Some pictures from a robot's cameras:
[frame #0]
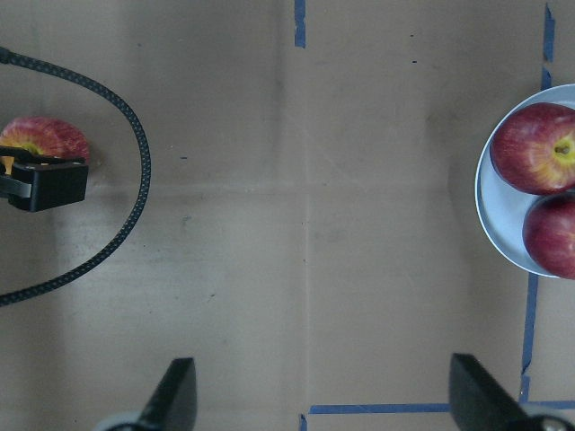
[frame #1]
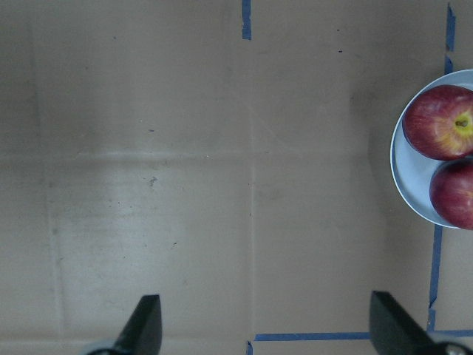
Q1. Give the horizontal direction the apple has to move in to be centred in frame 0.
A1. Left.

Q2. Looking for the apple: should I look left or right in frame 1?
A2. Right.

